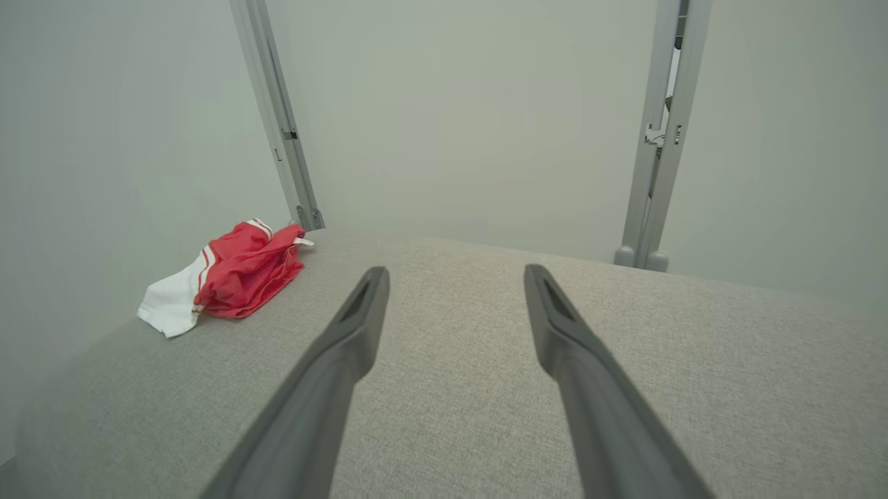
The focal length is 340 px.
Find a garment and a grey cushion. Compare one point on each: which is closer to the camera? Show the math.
Garment: at (245, 267), depth: about 43.1 cm
Grey cushion: at (753, 364), depth: about 28.1 cm
Comparison: 28.1 < 43.1
Closer to the camera: grey cushion
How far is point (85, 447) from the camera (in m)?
0.289
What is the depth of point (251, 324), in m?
0.399
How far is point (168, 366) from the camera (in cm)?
35.4
